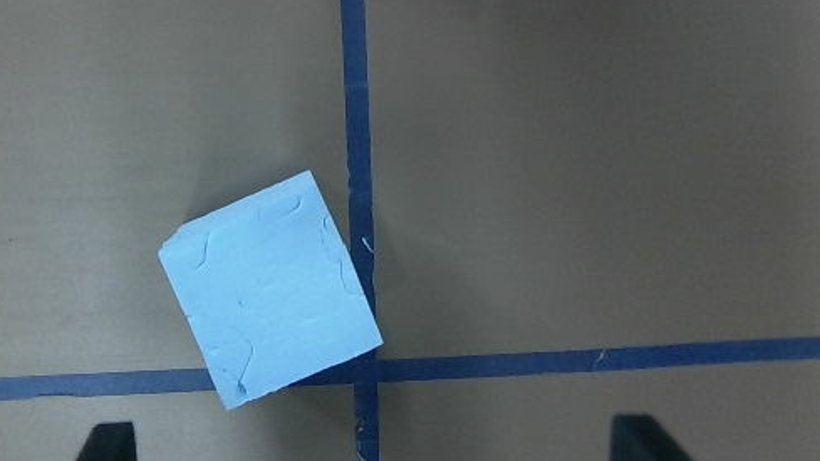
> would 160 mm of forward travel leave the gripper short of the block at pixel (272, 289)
Nope.
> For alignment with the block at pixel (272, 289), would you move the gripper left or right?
Left.
